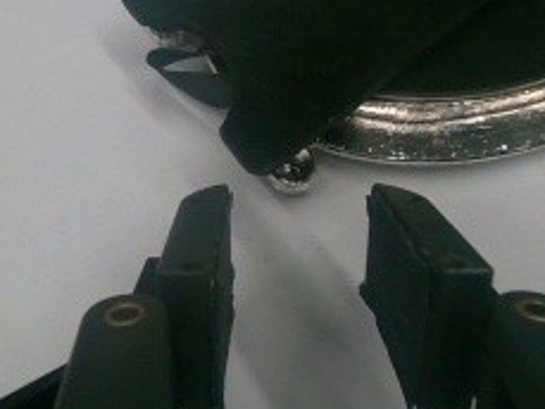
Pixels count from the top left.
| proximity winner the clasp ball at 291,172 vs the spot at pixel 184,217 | The spot at pixel 184,217 |
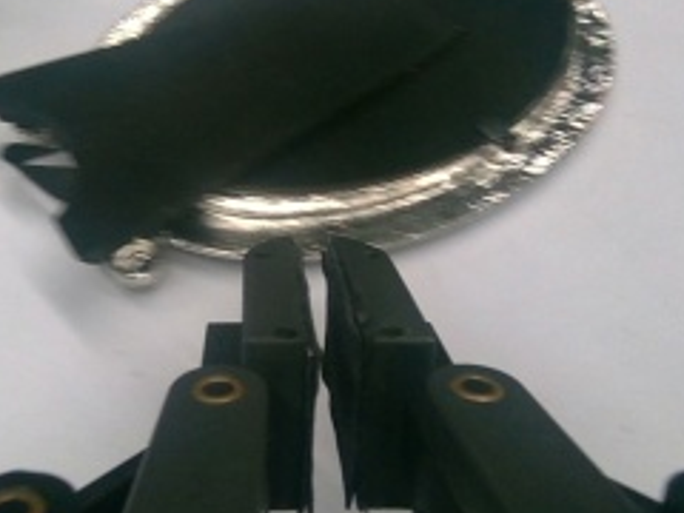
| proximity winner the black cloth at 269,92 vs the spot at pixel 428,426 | The spot at pixel 428,426 |
